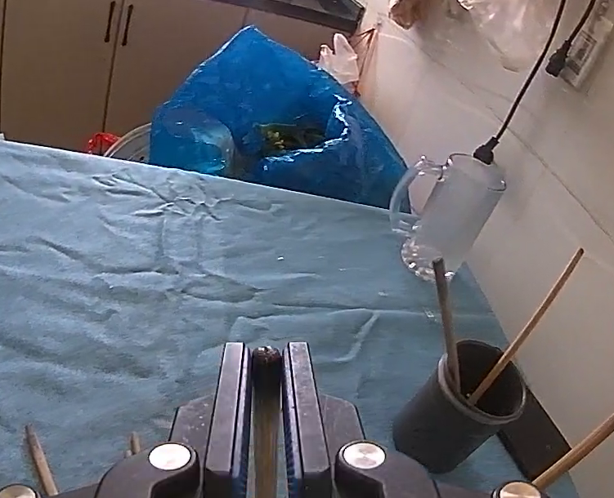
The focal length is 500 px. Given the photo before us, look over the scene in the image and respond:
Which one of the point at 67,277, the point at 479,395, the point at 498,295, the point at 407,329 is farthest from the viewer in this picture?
the point at 498,295

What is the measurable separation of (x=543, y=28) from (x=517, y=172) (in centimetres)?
24.0

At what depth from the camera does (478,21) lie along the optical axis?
700 millimetres

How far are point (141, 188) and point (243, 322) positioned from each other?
22.1cm

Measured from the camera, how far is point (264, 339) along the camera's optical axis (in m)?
0.467

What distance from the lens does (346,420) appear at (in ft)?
0.313

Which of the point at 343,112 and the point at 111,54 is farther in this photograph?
the point at 111,54

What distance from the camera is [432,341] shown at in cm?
54.2

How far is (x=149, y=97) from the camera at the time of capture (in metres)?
1.472

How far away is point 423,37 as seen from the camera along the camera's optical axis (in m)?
1.075

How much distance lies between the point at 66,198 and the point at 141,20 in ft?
3.359

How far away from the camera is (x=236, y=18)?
1.371 meters

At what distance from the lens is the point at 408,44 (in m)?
1.138

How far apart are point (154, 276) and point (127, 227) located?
0.250 ft

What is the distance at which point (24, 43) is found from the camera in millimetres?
1254

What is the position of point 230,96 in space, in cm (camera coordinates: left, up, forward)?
(13.0, 26.2, 83.1)

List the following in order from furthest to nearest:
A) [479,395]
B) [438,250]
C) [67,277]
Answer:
[438,250] > [67,277] > [479,395]

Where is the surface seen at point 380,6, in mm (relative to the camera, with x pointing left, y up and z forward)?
(-219, 683, 1300)

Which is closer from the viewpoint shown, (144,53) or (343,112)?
(343,112)

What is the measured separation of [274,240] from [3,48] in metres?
1.253

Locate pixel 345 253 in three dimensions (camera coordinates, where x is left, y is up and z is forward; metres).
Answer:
(-0.047, -0.006, 0.618)

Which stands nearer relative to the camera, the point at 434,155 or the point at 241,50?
the point at 241,50

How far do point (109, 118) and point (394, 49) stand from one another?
0.913 meters
